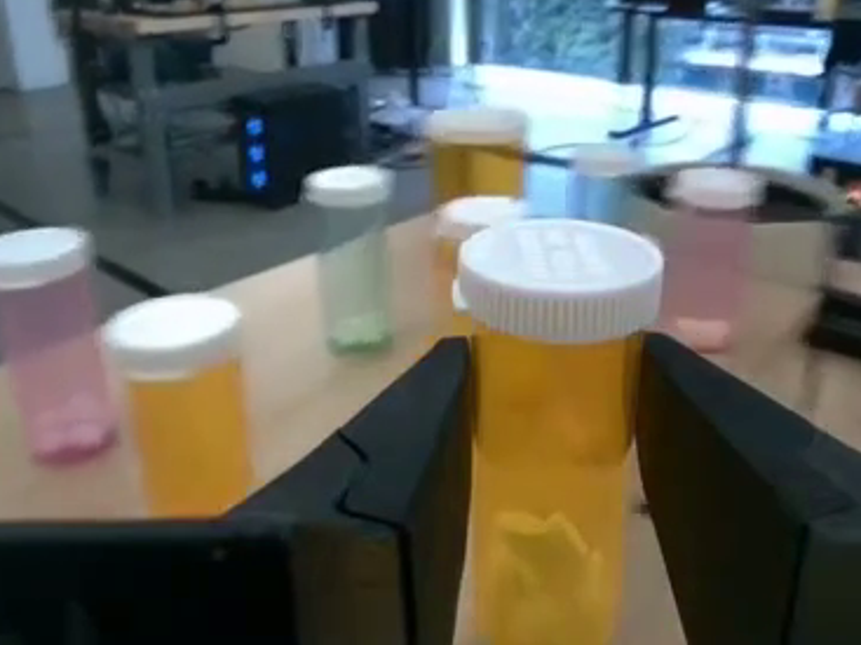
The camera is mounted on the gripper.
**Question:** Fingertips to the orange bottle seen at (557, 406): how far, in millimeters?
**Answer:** about 10mm

